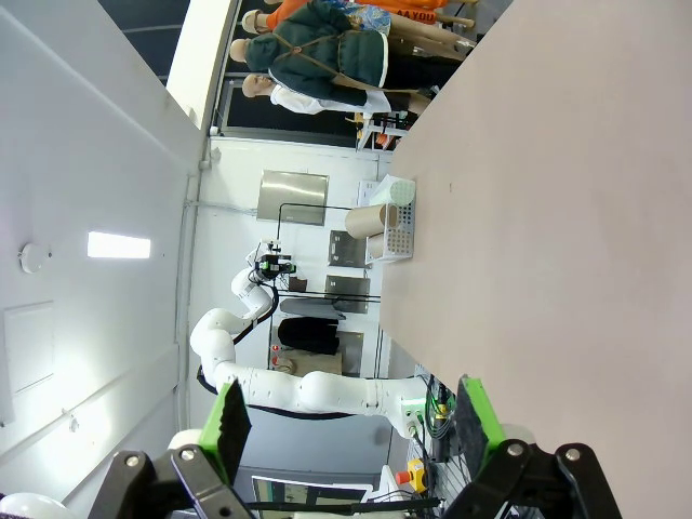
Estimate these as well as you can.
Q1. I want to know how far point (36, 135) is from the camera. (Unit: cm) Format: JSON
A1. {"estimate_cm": 146.0}

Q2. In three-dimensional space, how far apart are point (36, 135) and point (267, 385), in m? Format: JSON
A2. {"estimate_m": 1.758}

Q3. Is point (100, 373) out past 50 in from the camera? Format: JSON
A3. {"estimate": true}

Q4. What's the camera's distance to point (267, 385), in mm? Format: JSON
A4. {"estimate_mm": 1043}

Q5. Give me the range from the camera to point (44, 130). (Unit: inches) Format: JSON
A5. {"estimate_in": 59.8}

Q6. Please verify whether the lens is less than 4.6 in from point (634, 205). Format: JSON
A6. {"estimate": false}

